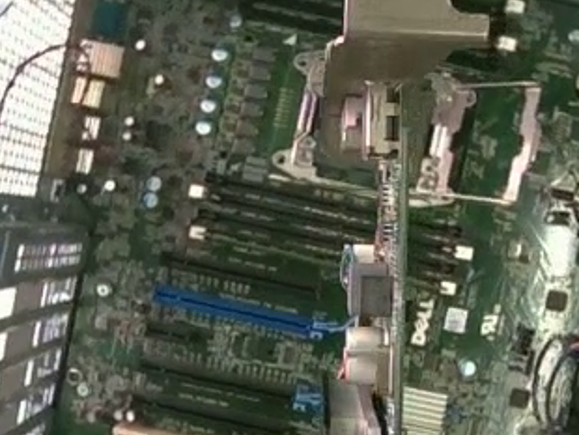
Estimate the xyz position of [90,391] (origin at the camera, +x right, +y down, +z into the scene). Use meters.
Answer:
(-0.113, 0.099, 0.418)

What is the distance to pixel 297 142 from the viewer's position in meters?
0.410

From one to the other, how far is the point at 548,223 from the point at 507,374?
8.7 cm

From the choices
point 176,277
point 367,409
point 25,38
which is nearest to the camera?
point 367,409

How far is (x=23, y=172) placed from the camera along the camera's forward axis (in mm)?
363

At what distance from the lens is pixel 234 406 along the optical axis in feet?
1.349

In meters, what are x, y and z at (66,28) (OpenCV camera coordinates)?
(-0.111, -0.094, 0.379)

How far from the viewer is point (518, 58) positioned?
40.4 centimetres

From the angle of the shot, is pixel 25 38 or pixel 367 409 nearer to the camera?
pixel 367 409

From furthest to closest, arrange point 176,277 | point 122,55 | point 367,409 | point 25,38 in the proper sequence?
point 176,277
point 122,55
point 25,38
point 367,409

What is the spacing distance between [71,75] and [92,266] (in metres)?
0.105

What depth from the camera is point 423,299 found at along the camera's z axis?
405 mm

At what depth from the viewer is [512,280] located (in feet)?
1.324

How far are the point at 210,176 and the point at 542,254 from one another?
188 mm

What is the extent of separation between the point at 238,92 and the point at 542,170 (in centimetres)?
17.5

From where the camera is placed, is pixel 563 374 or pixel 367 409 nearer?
pixel 367 409

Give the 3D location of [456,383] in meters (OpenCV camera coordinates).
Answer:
(0.094, 0.093, 0.404)

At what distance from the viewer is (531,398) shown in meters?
0.401

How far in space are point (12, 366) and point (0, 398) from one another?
0.015 meters

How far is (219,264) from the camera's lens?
41.3 centimetres

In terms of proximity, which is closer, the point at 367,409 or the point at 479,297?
the point at 367,409

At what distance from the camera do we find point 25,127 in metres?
0.356

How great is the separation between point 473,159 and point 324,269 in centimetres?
10.3
